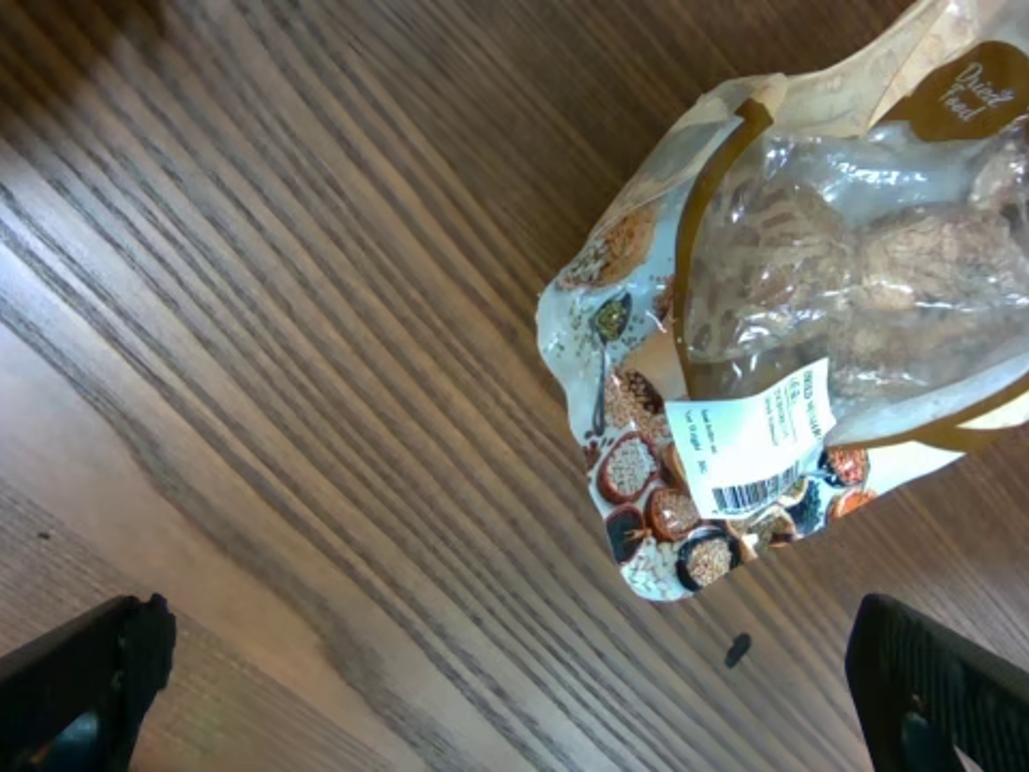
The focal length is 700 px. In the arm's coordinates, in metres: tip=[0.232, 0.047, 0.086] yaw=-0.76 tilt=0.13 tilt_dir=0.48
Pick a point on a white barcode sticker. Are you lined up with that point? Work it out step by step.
White barcode sticker: pixel (747, 438)
Spot straight below the gripper: (486, 393)
Offset right in the picture ≈ 0.061 m
Offset up in the picture ≈ -0.002 m
Picture right, in the arm's axes = (cos(yaw), sin(yaw)) = (cos(-0.76), sin(-0.76)) = (0.725, -0.689)
Picture up, in the arm's axes = (-sin(yaw), cos(yaw)) = (0.689, 0.725)
Move = offset right · picture right + offset up · picture up = 0.061 · (0.725, -0.689) + (-0.002) · (0.689, 0.725) = (0.043, -0.043) m
New position = tip + move = (0.232, 0.047) + (0.043, -0.043) = (0.275, 0.004) m
Distance to move = √(0.043² + (-0.043)²) = 0.061 m
Lined up (within 0.02 m)? 0.061 ≥ 0.02, so no
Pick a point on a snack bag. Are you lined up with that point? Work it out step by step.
Snack bag: pixel (880, 264)
Spot straight below the gripper: (486, 393)
Offset right in the picture ≈ 0.082 m
Offset up in the picture ≈ 0.041 m
Picture right, in the arm's axes = (cos(yaw), sin(yaw)) = (cos(-0.76), sin(-0.76)) = (0.725, -0.689)
Picture up, in the arm's axes = (-sin(yaw), cos(yaw)) = (0.689, 0.725)
Move = offset right · picture right + offset up · picture up = 0.082 · (0.725, -0.689) + 0.041 · (0.689, 0.725) = (0.088, -0.027) m
New position = tip + move = (0.232, 0.047) + (0.088, -0.027) = (0.320, 0.020) m
Distance to move = √(0.088² + (-0.027)²) = 0.092 m
Lined up (within 0.02 m)? 0.092 ≥ 0.02, so no
